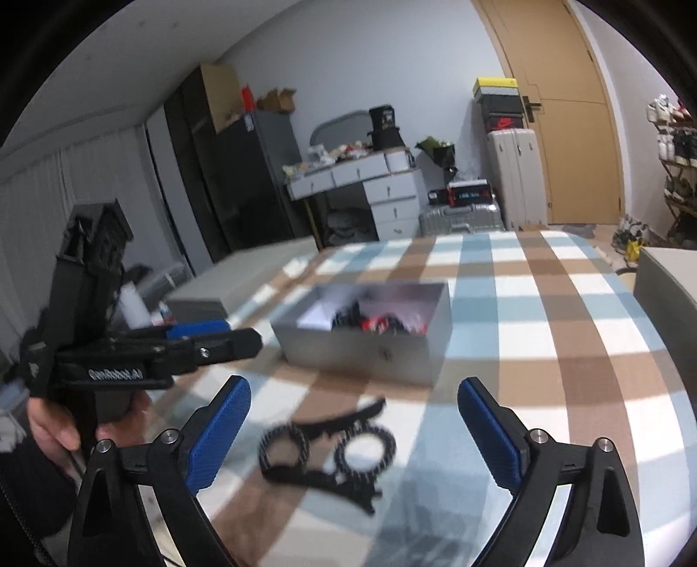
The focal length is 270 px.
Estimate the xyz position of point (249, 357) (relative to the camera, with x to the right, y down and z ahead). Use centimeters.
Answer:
(-6.5, 3.4, 15.5)

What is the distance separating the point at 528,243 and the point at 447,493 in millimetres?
500

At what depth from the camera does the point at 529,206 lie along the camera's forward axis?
1.28 m

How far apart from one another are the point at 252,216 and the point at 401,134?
56.57 inches

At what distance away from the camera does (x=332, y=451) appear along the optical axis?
0.665 feet

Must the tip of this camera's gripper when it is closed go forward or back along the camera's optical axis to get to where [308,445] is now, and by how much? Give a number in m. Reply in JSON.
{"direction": "forward", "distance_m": 0.073}

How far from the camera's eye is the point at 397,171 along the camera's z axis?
1.58 metres

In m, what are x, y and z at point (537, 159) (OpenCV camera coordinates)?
(1.052, -0.824, 1.121)

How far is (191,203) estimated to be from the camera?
8.020 ft

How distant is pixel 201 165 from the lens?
2127 mm

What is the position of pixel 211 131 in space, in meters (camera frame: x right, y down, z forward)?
(-1.347, -1.608, 1.879)

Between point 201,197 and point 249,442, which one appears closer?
point 249,442

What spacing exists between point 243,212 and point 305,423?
2.37 m

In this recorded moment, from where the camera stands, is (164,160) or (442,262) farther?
(164,160)

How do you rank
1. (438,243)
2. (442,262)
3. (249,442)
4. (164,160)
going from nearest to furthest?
(249,442), (442,262), (438,243), (164,160)

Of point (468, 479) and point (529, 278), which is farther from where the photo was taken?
point (529, 278)

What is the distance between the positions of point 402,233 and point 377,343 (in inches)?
65.30

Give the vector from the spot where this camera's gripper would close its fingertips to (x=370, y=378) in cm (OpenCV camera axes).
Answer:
(1.4, 4.1, 13.8)

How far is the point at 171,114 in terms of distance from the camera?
6.182ft

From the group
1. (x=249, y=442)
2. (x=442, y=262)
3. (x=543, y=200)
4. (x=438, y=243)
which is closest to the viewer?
(x=249, y=442)

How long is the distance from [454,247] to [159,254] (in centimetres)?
348.4

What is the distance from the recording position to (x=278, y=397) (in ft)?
0.92

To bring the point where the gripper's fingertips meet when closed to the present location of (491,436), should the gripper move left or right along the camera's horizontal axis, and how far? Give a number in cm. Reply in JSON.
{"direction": "right", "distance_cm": 4.6}

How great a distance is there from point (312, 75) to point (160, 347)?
101.96 inches

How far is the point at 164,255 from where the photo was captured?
2.75 meters

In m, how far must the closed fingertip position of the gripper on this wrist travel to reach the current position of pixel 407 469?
0.10

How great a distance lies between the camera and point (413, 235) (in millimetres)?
1757
